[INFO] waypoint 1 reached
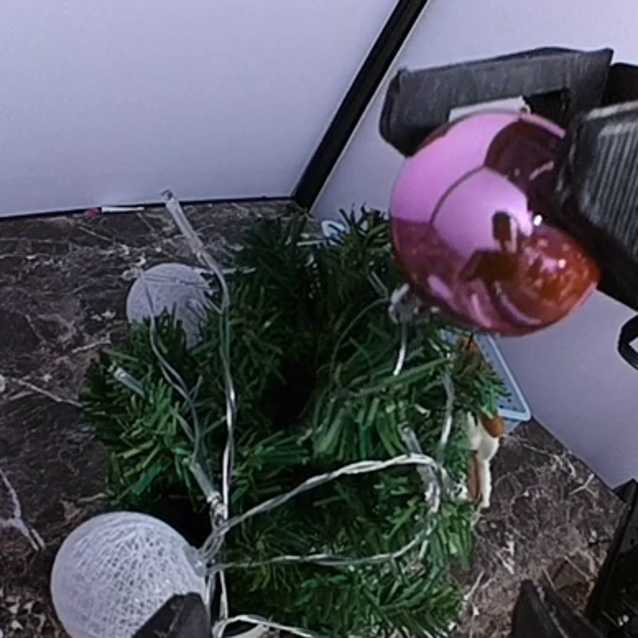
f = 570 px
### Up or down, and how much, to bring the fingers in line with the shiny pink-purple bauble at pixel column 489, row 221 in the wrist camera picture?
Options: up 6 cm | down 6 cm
up 6 cm

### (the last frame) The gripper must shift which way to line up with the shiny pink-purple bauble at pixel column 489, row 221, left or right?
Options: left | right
right

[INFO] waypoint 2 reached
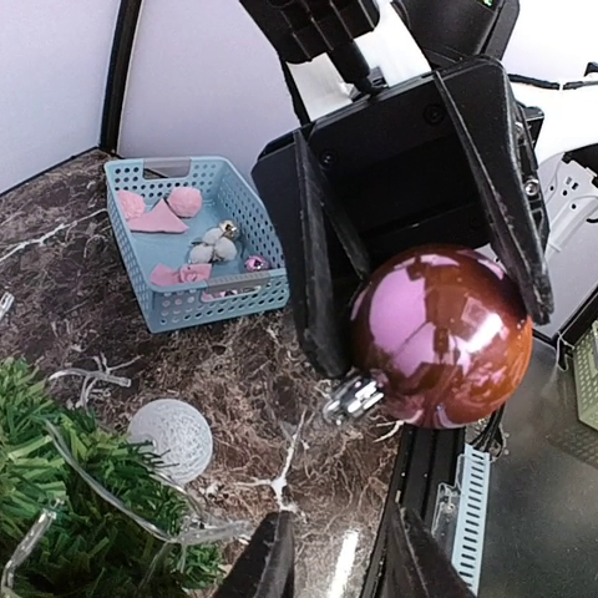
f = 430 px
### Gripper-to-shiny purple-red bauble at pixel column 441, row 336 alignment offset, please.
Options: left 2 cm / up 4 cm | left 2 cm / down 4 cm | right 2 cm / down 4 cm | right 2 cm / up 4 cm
right 2 cm / up 4 cm

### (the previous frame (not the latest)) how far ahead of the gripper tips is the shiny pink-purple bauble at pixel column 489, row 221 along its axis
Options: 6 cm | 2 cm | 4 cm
4 cm

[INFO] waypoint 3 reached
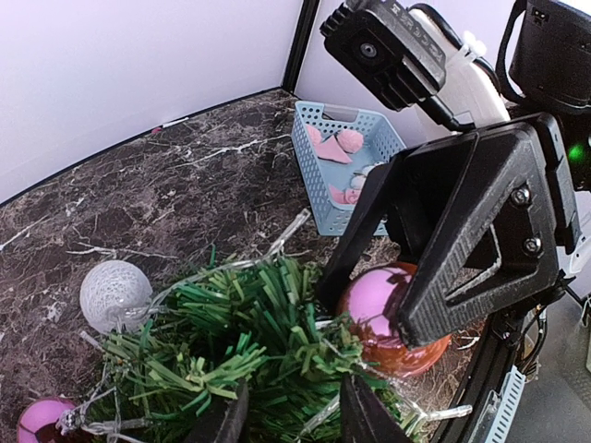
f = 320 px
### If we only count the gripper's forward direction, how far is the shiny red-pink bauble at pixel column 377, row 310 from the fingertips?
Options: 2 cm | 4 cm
2 cm

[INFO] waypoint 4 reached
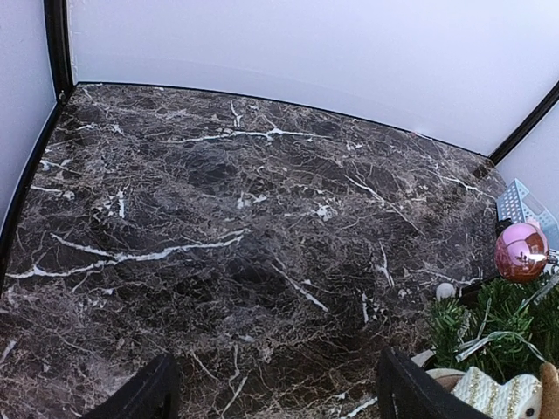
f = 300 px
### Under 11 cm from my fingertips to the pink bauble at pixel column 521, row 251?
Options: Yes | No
No

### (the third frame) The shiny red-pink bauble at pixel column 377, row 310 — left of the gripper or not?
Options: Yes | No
No

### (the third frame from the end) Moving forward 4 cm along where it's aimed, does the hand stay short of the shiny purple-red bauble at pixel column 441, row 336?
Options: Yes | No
No

